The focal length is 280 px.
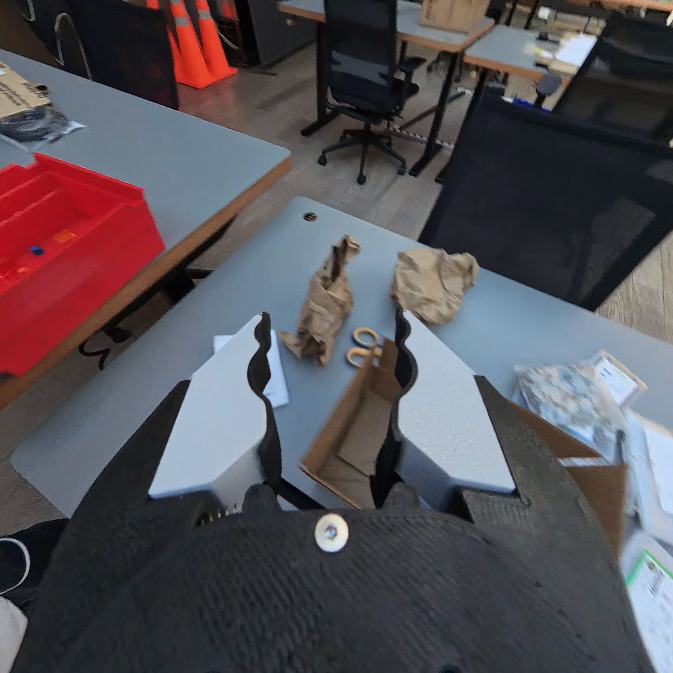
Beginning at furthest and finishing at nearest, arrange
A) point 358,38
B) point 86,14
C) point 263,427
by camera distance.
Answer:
1. point 358,38
2. point 86,14
3. point 263,427

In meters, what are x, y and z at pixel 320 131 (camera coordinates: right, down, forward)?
(-0.146, -1.831, 2.523)

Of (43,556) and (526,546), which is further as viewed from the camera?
(43,556)

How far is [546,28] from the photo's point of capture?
4.199 m

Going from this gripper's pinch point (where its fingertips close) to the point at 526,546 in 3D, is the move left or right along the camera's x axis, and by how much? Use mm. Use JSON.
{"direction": "right", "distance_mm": 36}

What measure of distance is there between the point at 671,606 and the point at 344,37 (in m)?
2.445

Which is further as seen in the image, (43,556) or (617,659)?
(43,556)

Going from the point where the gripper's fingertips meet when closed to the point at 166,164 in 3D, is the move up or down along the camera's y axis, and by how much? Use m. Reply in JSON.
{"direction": "up", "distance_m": 0.363}

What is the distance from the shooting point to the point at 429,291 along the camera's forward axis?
51.2 cm

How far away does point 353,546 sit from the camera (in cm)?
4.9

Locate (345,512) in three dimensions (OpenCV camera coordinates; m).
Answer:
(0.002, 0.033, 0.053)

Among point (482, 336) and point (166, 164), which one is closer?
point (482, 336)

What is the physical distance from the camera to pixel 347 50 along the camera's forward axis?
5.490ft

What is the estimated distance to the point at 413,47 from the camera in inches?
156.43

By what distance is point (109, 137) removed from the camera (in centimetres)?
66.1

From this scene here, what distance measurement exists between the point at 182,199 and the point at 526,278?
80.9 cm

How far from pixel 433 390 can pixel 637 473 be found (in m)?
0.552

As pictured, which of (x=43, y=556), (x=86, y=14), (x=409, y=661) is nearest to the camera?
(x=409, y=661)

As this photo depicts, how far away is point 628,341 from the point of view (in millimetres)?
555

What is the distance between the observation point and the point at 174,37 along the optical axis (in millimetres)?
2786

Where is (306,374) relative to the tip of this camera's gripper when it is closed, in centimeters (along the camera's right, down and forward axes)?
(-5.0, 8.0, 33.6)

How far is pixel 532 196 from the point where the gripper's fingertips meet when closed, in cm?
70.6

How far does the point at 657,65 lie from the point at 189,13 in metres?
3.914

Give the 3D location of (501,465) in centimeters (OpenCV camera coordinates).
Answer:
(3.8, 3.0, 6.5)

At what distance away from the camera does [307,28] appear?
139.25 inches

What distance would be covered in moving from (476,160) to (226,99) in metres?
3.219
